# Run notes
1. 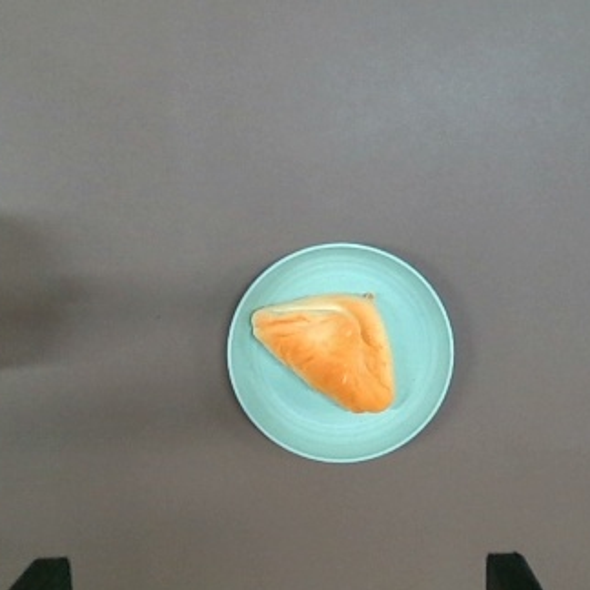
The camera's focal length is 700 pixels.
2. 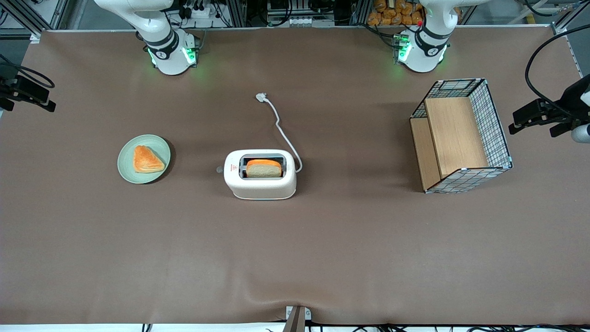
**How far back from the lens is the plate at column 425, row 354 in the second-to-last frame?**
Approximately 63 cm

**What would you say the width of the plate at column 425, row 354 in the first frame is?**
Approximately 20 cm

